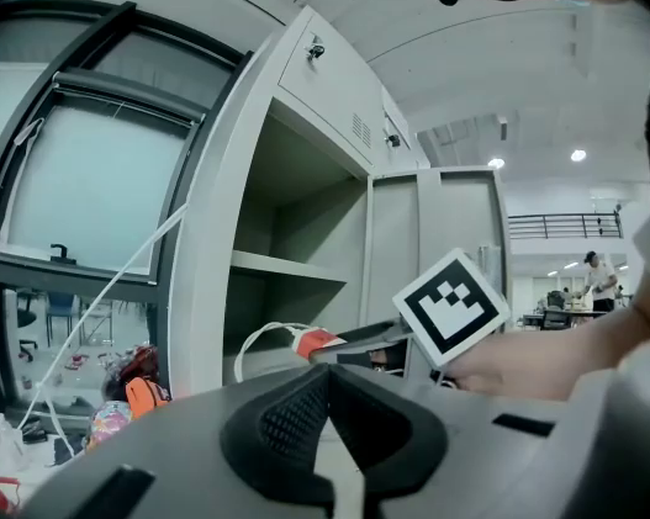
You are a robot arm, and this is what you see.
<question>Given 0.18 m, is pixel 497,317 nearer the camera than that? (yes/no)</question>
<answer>yes</answer>
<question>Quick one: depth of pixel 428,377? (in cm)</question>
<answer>Estimated at 11.6 cm.</answer>
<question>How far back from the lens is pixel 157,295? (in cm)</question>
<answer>Looks like 58.6 cm.</answer>
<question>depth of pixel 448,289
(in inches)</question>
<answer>Around 4.6 in.</answer>
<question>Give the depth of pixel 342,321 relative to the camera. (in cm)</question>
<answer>Around 38.8 cm.</answer>
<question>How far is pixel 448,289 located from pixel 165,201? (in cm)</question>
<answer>It comes to 96.0 cm.</answer>
